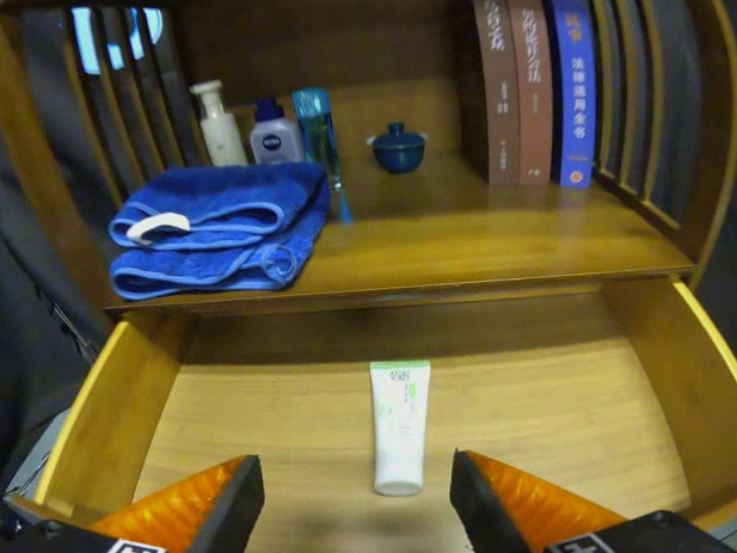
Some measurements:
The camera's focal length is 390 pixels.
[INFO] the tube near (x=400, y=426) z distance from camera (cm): 29
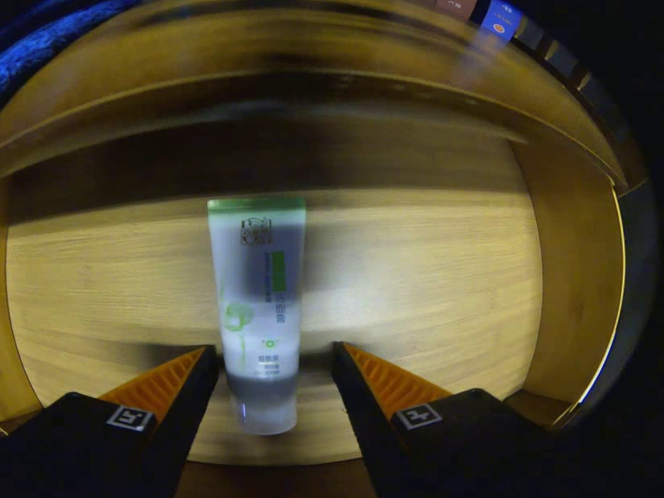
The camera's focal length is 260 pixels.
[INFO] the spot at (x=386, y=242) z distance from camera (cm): 15
